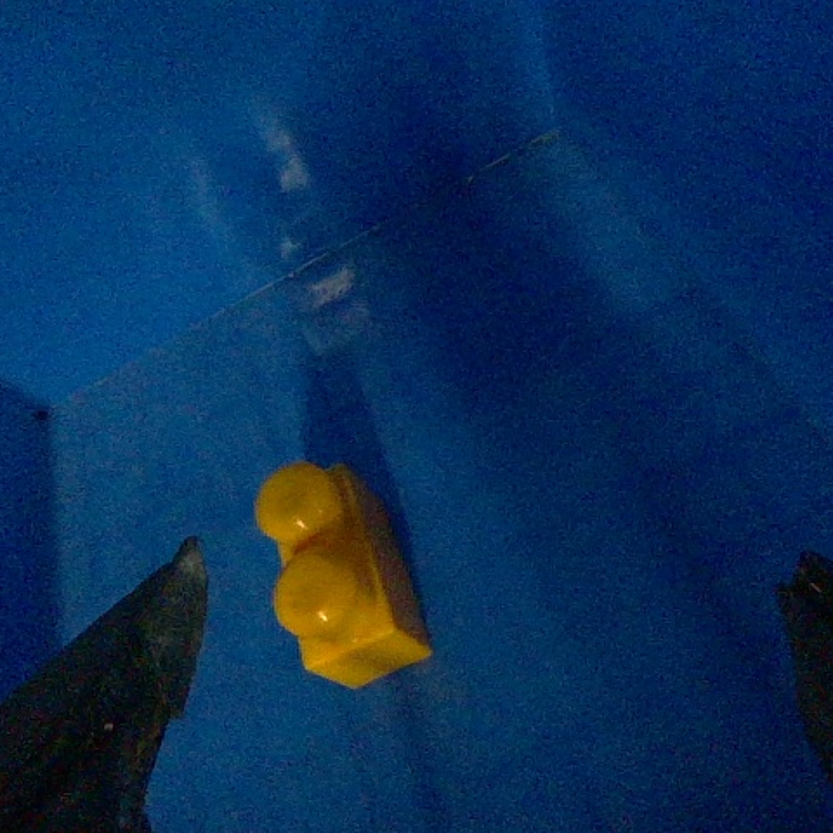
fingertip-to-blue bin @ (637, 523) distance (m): 0.165
